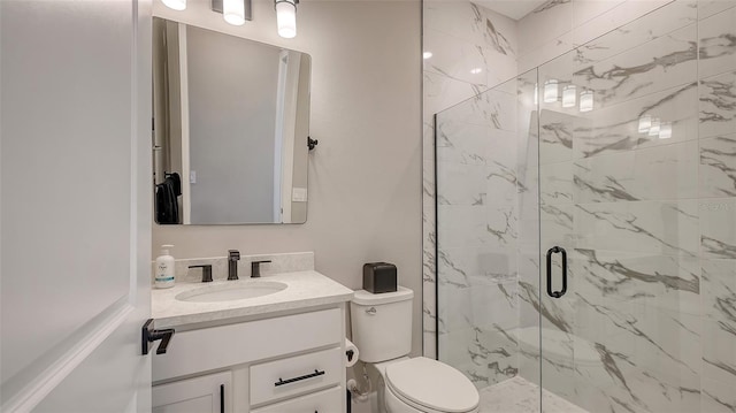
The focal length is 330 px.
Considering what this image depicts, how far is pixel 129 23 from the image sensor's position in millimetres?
585

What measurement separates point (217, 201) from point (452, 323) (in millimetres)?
1560

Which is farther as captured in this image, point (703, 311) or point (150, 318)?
point (703, 311)

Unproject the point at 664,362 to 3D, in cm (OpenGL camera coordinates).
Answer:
(139, -74, -158)

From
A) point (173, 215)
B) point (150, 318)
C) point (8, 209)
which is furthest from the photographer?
point (173, 215)

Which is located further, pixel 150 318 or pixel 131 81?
pixel 150 318

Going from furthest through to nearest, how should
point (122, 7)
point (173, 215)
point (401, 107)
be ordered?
point (401, 107)
point (173, 215)
point (122, 7)

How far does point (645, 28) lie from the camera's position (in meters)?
1.62

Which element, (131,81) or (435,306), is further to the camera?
(435,306)

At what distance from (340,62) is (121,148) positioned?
4.84 ft

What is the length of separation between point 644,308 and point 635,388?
0.42 metres

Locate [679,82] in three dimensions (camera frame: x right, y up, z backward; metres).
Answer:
(1.41, 0.56, -1.51)

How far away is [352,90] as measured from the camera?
1860 mm

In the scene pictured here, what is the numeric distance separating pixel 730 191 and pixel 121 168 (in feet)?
6.63

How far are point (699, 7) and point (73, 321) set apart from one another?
2218mm

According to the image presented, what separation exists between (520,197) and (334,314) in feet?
4.97

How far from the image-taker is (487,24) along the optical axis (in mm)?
2379

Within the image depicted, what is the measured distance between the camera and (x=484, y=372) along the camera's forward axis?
2141 millimetres

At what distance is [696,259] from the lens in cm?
146

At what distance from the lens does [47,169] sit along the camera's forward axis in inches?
13.1

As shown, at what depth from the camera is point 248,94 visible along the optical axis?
158 cm

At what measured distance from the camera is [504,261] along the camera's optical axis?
220cm

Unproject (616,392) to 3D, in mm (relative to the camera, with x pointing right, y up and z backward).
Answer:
(1309, -980, -1762)
